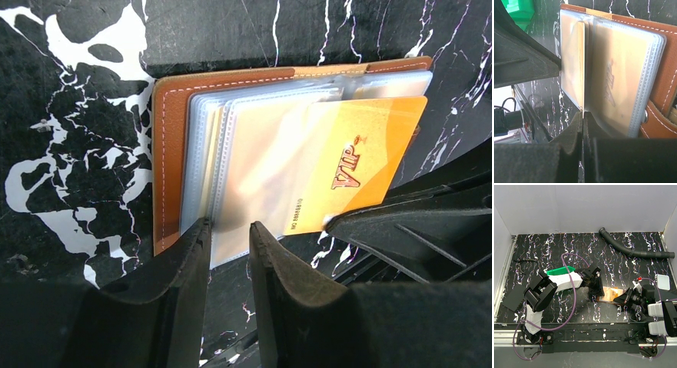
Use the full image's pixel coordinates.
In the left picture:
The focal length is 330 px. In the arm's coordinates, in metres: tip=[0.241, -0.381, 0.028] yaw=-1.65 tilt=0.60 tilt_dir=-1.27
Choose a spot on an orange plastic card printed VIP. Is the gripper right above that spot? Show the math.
Orange plastic card printed VIP: pixel (351, 161)
Where the gripper would land: (225, 223)
Error right in the image ≈ 0.064 m
Error up in the image ≈ 0.018 m
Image right, in the arm's axes = (cos(yaw), sin(yaw)) = (cos(-1.65), sin(-1.65)) = (-0.079, -0.997)
Image up, in the arm's axes = (-sin(yaw), cos(yaw)) = (0.997, -0.079)
Move = error right × image right + error up × image up = 0.064 × (-0.079, -0.997) + 0.018 × (0.997, -0.079) = (0.013, -0.065) m
Target = tip + move = (0.241, -0.381) + (0.013, -0.065) = (0.254, -0.446) m
Length of the move = √(0.013² + (-0.065)²) = 0.066 m
Lined up (within 0.02 m)? 0.066 ≥ 0.02, so no
